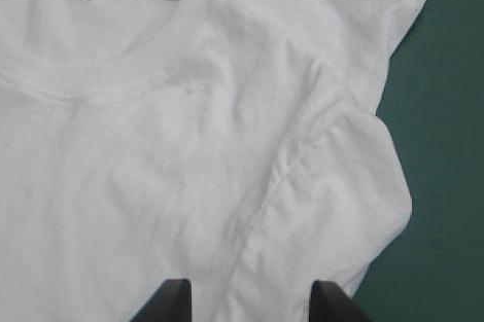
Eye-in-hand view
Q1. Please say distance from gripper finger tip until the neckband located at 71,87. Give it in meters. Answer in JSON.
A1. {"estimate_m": 0.233}

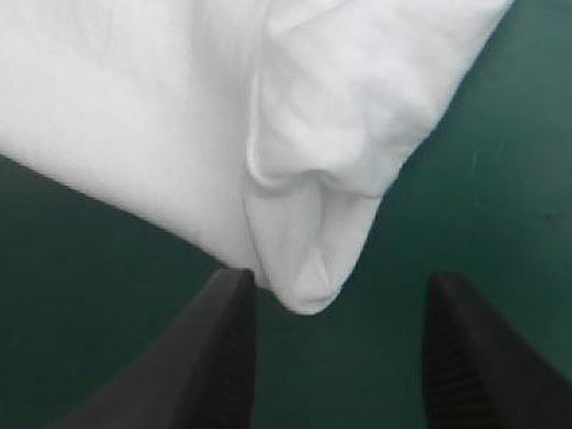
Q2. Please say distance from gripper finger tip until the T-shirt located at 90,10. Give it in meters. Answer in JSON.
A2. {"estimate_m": 0.123}

